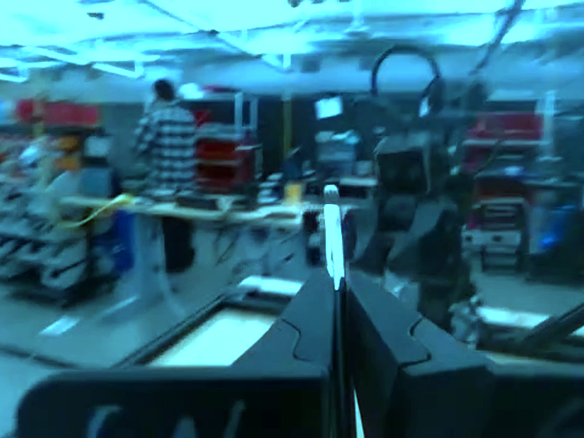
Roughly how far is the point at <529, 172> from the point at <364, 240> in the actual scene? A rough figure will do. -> 3.8 metres
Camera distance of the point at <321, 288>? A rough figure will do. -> 0.1 metres
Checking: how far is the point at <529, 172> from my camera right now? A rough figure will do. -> 3.4 metres
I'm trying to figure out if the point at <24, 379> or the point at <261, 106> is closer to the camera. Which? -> the point at <24, 379>
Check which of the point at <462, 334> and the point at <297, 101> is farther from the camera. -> the point at <297, 101>
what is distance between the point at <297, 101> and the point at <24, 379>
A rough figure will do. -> 3.8 metres
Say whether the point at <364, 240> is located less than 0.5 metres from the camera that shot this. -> yes
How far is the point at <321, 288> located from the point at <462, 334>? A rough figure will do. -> 0.6 metres
